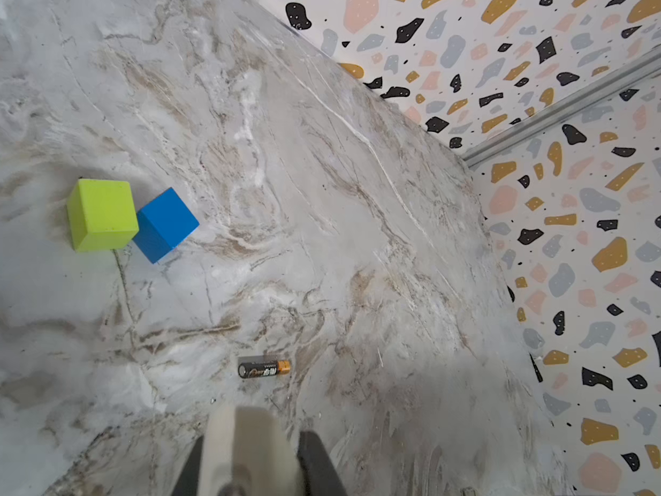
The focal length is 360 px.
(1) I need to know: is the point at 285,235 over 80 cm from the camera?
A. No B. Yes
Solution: A.
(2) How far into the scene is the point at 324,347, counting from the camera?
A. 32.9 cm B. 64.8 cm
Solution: A.
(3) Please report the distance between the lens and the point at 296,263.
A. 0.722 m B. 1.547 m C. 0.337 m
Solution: C.
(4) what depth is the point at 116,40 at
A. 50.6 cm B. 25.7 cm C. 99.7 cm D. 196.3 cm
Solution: B.
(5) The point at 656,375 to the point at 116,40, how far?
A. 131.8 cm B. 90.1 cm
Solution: B.
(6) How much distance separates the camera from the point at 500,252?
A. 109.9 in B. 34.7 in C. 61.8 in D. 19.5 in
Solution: B.
